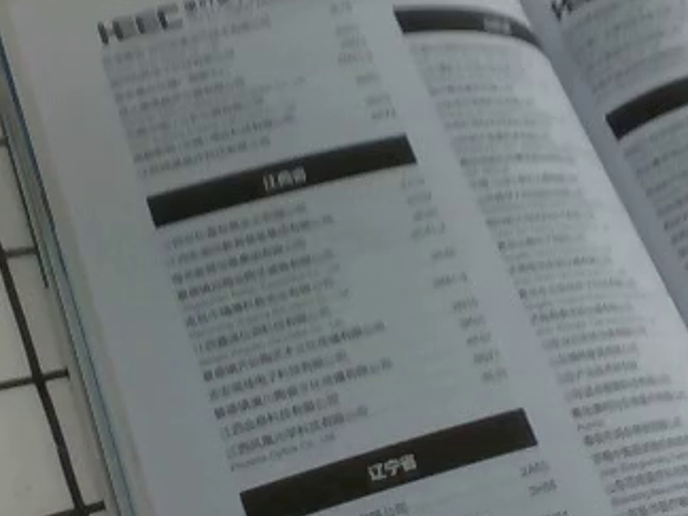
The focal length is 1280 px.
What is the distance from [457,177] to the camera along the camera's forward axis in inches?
15.48

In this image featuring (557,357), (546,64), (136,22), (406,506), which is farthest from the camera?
(546,64)

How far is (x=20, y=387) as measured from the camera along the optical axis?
1.142 ft

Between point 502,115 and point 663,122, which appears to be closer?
point 502,115

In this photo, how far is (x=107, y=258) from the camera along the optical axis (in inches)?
14.28

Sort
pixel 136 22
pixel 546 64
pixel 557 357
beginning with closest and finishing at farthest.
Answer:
pixel 557 357 < pixel 136 22 < pixel 546 64

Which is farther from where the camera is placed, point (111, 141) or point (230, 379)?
point (111, 141)

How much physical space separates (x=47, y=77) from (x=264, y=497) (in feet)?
0.496

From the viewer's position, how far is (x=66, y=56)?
39.8 centimetres

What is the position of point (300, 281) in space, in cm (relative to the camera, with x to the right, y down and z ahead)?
(-1.2, 0.7, 36.0)

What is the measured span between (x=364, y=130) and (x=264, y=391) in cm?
9.2

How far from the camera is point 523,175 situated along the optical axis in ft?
1.335

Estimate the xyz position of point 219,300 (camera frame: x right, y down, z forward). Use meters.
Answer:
(-0.035, 0.012, 0.356)

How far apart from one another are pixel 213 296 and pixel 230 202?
1.21 inches

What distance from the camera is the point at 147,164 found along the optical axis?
1.240 ft

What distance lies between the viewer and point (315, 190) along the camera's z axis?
1.233 feet

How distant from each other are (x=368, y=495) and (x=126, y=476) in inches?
2.51

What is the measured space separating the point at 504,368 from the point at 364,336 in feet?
0.136

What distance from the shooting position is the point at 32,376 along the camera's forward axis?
1.152 ft

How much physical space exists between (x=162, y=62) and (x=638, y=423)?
179mm

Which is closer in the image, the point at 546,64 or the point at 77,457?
the point at 77,457

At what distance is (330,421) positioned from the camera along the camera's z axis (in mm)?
341

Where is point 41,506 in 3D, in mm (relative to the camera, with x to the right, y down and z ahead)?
(-79, 65, 331)
